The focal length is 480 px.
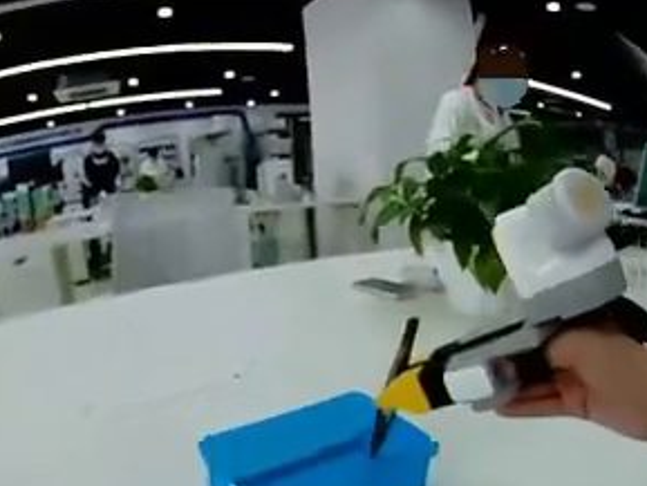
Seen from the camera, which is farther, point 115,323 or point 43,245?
point 43,245

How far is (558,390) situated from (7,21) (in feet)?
13.878

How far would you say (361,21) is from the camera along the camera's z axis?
10.092 feet

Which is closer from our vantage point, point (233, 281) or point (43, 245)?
point (233, 281)

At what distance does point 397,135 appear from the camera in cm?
314.8

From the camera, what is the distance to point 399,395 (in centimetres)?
30.4

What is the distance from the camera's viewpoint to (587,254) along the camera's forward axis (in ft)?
0.764

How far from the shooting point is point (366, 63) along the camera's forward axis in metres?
3.124

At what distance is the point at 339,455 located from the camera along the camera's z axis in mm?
416

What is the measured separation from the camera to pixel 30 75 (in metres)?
4.360

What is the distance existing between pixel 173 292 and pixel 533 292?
2.947ft

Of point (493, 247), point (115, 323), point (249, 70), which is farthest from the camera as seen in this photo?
point (249, 70)

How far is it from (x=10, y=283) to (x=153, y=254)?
1.229 m

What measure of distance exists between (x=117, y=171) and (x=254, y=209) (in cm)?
286.1

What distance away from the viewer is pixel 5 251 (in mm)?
2151

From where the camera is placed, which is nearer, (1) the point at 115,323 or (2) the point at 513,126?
(2) the point at 513,126

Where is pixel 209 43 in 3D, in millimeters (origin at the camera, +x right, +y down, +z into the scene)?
(-1066, -2043, 4375)

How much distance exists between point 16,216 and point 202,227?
3841 mm

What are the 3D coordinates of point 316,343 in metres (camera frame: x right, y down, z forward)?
(-0.009, 0.151, 0.700)

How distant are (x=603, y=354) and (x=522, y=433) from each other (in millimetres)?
262

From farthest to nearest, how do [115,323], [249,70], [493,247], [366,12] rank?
[249,70] > [366,12] > [115,323] > [493,247]

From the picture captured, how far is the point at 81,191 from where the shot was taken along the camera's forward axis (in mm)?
4764

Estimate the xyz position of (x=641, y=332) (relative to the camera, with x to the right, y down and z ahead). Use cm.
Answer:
(19.3, 4.2, 23.7)
